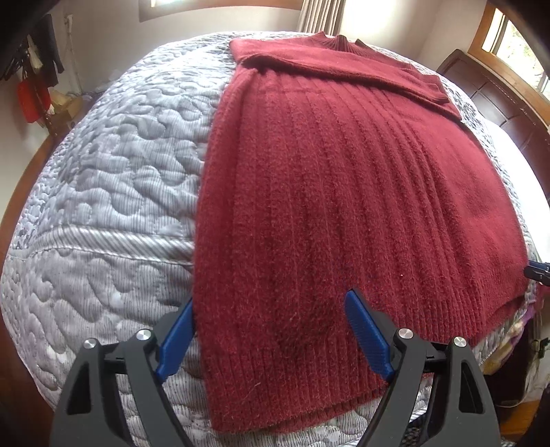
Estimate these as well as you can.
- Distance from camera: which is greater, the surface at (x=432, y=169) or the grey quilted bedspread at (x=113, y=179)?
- the surface at (x=432, y=169)
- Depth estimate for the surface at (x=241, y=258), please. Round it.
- approximately 4 inches
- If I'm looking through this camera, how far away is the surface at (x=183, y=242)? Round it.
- approximately 5 inches
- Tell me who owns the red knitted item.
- Can't tell from the photo.
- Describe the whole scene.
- A large dark red knitted garment or cloth is spread out over a pale grey quilted cover on what looks like a bed. Black gripper fingers with blue tips reach in from the bottom of the view. Pale walls, a curtain and a bright window are visible in the background.
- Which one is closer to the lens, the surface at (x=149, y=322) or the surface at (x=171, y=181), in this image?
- the surface at (x=149, y=322)
